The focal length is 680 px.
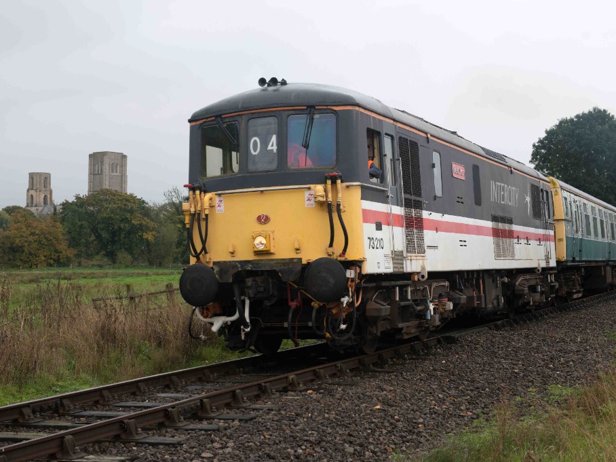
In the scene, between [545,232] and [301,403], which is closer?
[301,403]

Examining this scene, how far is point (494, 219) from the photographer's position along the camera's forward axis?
1367cm

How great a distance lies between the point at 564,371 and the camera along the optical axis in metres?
8.92

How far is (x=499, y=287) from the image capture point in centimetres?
1407

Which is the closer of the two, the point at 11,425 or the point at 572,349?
the point at 11,425

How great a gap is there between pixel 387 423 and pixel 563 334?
766 cm

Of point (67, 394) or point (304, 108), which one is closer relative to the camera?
point (67, 394)

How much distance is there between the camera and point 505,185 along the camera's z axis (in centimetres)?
1473

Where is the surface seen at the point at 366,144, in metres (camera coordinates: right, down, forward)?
(0.77, -1.13, 8.92)

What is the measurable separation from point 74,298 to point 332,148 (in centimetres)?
580

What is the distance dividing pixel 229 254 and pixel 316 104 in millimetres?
2256

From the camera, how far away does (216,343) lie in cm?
1148

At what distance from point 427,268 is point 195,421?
498 cm

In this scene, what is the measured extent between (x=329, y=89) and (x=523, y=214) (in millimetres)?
8313

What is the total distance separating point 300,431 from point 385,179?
14.3ft

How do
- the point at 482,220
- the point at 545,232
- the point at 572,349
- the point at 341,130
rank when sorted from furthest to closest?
1. the point at 545,232
2. the point at 482,220
3. the point at 572,349
4. the point at 341,130

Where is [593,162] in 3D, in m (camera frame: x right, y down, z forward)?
(21.78, -5.22, 51.53)

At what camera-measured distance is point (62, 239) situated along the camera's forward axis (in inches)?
2511

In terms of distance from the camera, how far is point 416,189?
10.3m

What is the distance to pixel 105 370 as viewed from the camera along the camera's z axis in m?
9.59

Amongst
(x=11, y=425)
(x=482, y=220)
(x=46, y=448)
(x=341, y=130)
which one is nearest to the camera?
(x=46, y=448)

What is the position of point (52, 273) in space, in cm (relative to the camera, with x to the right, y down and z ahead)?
(-1674, 280, 4504)

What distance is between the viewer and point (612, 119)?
51661mm
